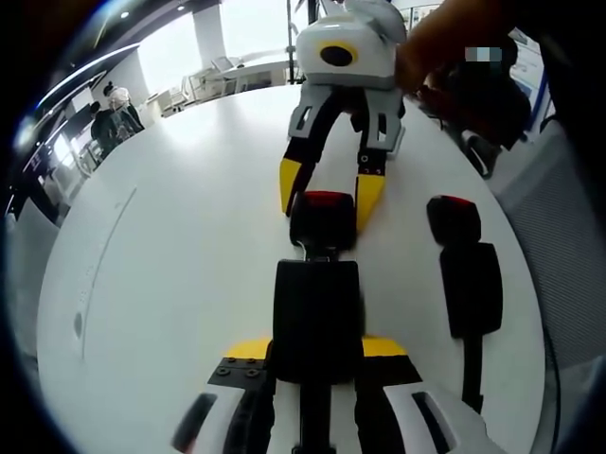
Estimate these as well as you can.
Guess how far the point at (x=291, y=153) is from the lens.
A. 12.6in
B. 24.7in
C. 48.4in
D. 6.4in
D. 6.4in
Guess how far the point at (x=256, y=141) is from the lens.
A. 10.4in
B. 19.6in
A. 10.4in
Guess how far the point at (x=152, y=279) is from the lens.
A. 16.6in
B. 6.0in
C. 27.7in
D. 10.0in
B. 6.0in
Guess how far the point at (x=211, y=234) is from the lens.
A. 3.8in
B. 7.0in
B. 7.0in
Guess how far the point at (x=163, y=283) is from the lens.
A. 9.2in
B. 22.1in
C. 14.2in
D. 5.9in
D. 5.9in
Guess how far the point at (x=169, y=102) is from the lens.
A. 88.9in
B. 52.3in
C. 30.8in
A. 88.9in
